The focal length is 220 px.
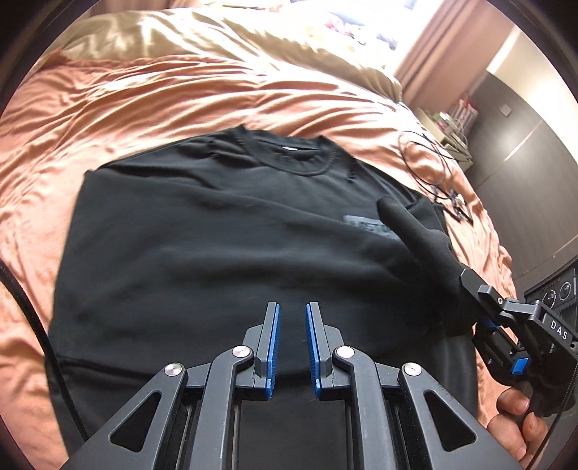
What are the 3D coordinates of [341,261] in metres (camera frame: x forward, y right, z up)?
(0.241, 0.055, -0.011)

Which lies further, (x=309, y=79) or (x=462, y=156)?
(x=462, y=156)

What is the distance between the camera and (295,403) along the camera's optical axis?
0.162 meters

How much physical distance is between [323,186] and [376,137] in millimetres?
253

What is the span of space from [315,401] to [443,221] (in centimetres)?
39.4

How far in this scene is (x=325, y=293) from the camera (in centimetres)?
21.9

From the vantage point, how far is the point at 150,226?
0.195 metres

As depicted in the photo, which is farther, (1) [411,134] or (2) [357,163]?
(1) [411,134]

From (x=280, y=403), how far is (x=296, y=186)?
25.7 centimetres

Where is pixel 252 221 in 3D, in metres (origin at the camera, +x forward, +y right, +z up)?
(0.239, -0.041, 0.033)

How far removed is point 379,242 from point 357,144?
0.240 m

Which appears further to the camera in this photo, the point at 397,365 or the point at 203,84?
the point at 203,84

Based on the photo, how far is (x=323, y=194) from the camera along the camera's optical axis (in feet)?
1.007

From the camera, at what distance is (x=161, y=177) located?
0.749 ft

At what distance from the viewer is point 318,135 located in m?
0.370

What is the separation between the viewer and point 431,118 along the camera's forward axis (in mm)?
1067

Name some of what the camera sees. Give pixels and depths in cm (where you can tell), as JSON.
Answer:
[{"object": "orange bedspread", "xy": [144, 105], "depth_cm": 26.8}, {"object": "black sweatshirt", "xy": [202, 231], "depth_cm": 21.5}, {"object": "sleeve", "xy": [419, 242]}, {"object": "beige duvet", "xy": [202, 32]}]

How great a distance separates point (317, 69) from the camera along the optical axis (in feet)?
1.986
